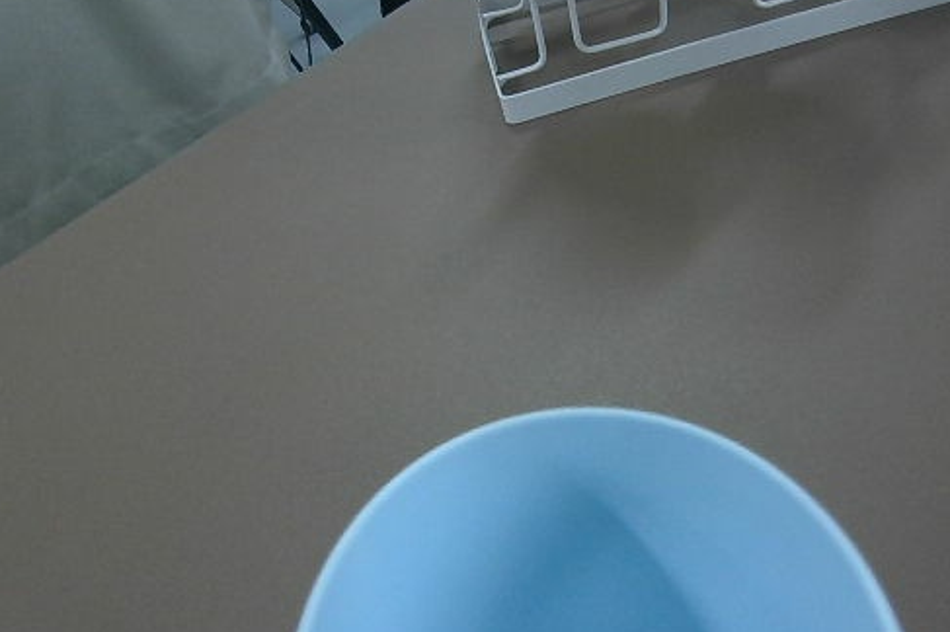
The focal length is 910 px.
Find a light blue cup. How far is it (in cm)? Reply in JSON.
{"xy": [590, 595], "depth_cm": 15.7}
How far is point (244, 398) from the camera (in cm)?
31.9
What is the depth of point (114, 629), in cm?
25.7
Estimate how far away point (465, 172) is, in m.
0.398
